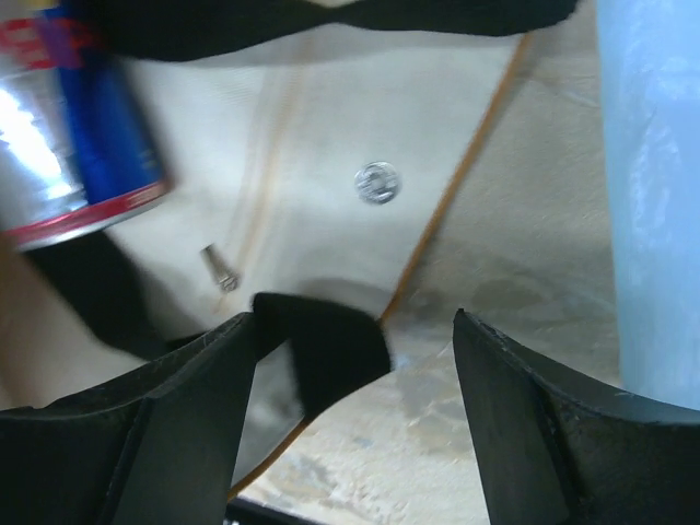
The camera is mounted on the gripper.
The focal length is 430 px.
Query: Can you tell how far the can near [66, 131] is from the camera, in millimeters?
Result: 133
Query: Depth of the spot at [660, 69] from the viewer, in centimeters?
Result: 10.9
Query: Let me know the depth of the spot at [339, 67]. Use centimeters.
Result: 13.4
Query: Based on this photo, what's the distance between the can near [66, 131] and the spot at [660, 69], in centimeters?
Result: 17.1
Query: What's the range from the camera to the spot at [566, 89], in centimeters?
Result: 11.8
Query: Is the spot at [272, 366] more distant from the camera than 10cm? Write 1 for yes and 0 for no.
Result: 1
